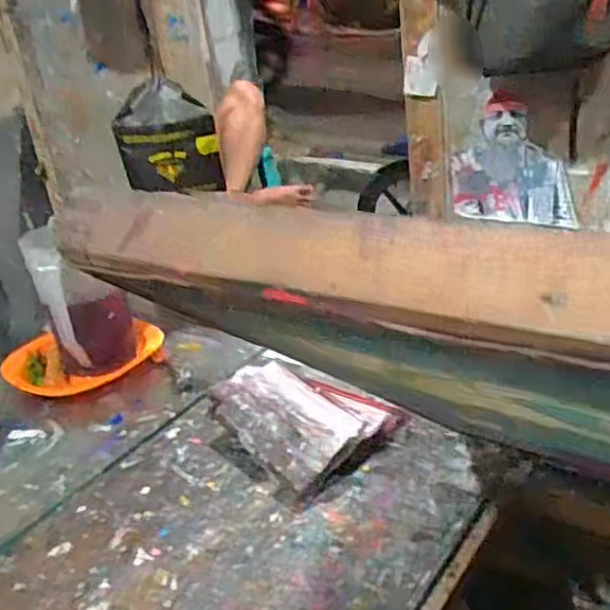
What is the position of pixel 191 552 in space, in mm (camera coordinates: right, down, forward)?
(-120, 260, 716)

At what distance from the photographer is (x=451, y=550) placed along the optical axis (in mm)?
669

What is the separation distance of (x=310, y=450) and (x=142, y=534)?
20.4cm

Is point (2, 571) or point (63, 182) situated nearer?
point (2, 571)

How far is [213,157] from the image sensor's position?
102.3 centimetres

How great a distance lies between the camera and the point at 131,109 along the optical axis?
97.7cm

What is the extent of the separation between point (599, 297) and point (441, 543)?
0.545 meters

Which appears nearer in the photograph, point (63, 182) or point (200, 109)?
point (200, 109)

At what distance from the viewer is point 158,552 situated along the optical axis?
72.1 centimetres

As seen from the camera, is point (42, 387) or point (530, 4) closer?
point (530, 4)

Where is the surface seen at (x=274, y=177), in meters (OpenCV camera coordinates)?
(-0.110, -0.465, 2.492)

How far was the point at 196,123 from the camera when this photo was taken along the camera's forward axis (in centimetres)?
99.7

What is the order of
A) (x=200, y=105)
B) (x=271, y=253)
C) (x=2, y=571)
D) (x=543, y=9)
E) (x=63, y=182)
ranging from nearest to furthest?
(x=271, y=253), (x=543, y=9), (x=2, y=571), (x=200, y=105), (x=63, y=182)

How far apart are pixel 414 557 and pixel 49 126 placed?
991 millimetres

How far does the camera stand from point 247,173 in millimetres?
2351

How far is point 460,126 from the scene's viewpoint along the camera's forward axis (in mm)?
782

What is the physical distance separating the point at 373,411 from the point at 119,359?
0.435 m

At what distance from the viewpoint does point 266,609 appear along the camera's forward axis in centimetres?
63.3

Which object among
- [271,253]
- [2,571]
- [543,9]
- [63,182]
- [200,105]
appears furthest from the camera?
[63,182]

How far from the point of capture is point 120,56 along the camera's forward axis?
41.77 inches

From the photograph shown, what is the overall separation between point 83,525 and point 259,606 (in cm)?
24.6

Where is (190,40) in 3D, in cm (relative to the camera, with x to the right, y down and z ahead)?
(-18.2, -41.9, 108.7)

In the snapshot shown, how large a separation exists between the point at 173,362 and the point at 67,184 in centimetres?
45.6
